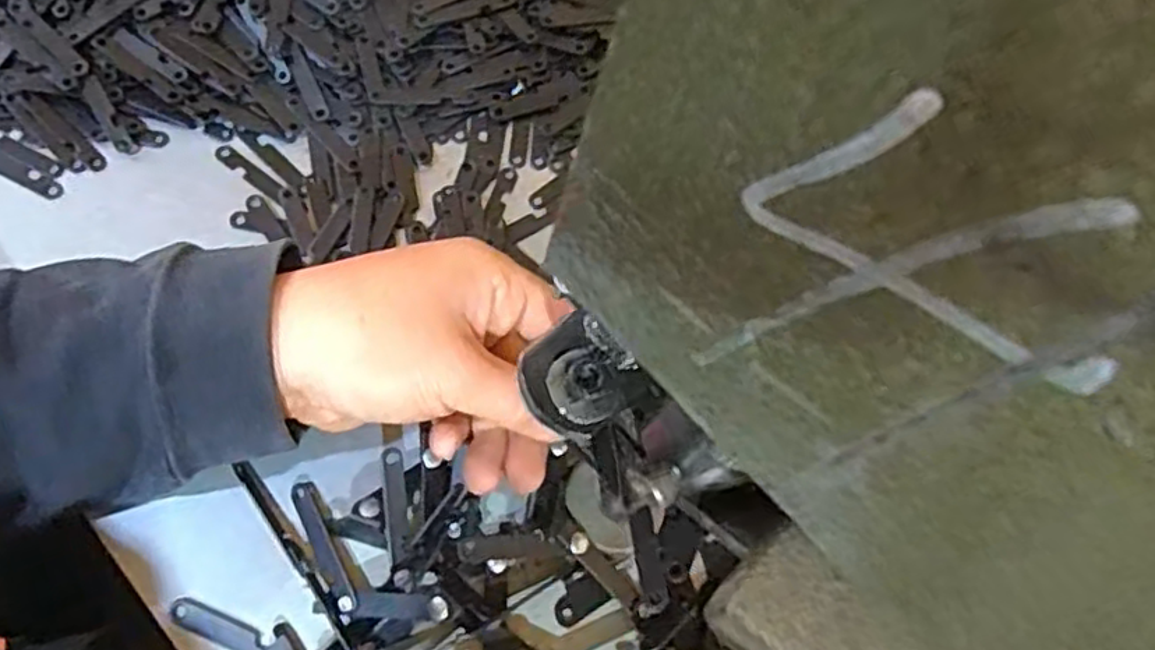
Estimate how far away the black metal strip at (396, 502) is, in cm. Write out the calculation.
Endpoints: (391, 446), (400, 564)
True size ≈ 4.5 cm
Size in the image = √((400 - 391)² + (564 - 446)²) = 118 px
Focal length ≈ 840 px
Depth = focal length · true size / size in the image = 840 · 4.5 / 118 = 32.0 cm
